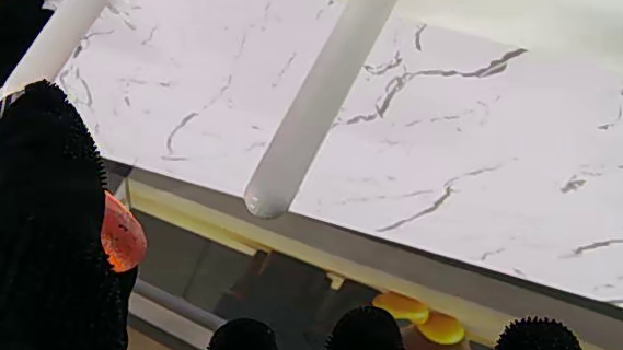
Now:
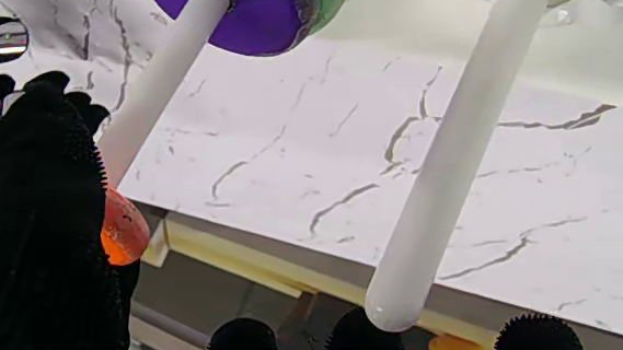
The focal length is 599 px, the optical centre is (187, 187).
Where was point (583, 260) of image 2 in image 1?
[500, 209]
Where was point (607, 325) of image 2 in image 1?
[523, 273]
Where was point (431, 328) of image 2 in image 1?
[376, 286]
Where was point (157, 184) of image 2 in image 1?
[115, 137]
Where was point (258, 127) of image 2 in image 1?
[207, 77]
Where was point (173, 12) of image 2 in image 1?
out of view
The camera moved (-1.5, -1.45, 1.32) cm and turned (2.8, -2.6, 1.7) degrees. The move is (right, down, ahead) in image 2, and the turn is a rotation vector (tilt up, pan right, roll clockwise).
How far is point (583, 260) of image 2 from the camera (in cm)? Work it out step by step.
In image 1: (500, 209)
Lens distortion: small
With the camera's turn undone = (500, 209) rotated by (-2.8, 2.6, -1.7) degrees = (537, 229)
Parallax in x = 537 - 583 = -46 px
Pixels from centre = 537 - 187 = 350 px
Depth = (focal length * move right - pixels from centre * move ahead) / parallax = (599 * (-1.5) - 350 * 1.32) / (-46) = (-898.5 - 462) / (-46) = -1360.5 / (-46) = 29.6 cm
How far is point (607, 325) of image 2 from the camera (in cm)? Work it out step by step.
In image 1: (523, 273)
Lens distortion: small
With the camera's turn undone = (523, 273) rotated by (-2.8, 2.6, -1.7) degrees = (566, 295)
Parallax in x = 566 - 607 = -41 px
Pixels from centre = 566 - 187 = 379 px
Depth = (focal length * move right - pixels from centre * move ahead) / parallax = (599 * (-1.5) - 379 * 1.32) / (-41) = (-898.5 - 500.28) / (-41) = -1398.78 / (-41) = 34.1 cm
